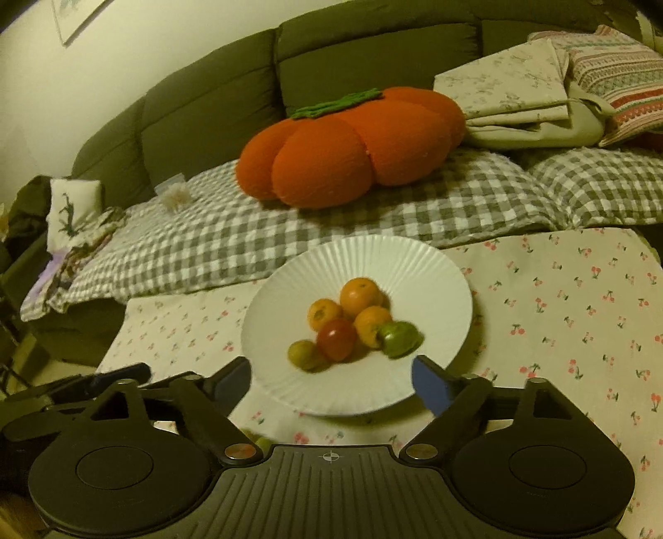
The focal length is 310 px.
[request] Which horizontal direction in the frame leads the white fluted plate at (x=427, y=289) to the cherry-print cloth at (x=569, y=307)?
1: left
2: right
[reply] 2
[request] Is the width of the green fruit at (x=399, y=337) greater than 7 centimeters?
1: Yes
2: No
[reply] 2
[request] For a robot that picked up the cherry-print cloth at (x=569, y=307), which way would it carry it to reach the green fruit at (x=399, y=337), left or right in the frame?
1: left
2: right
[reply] 1
